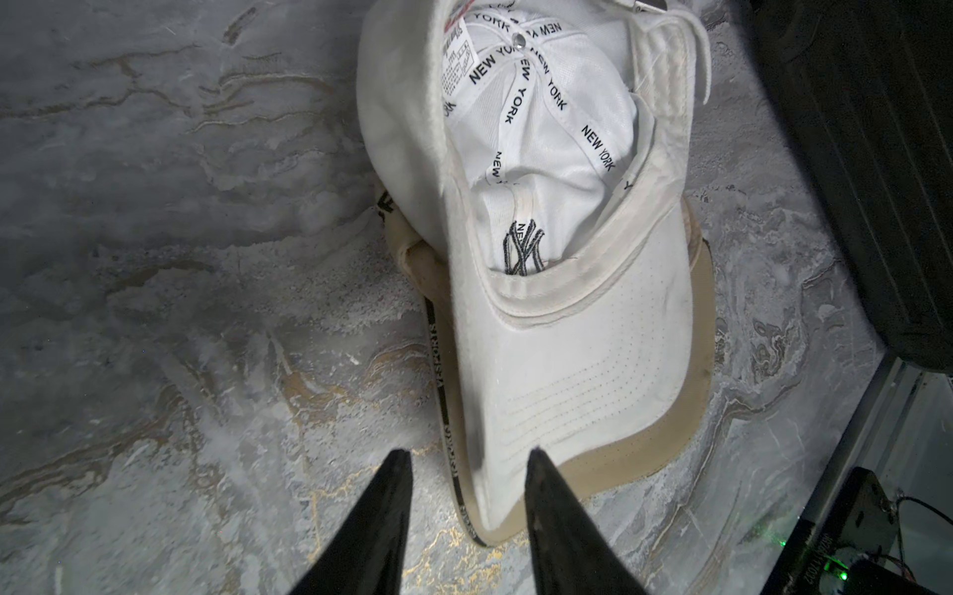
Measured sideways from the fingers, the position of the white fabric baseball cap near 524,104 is 1.1 inches to the right.
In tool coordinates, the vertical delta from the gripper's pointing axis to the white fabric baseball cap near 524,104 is 3.4 inches up.
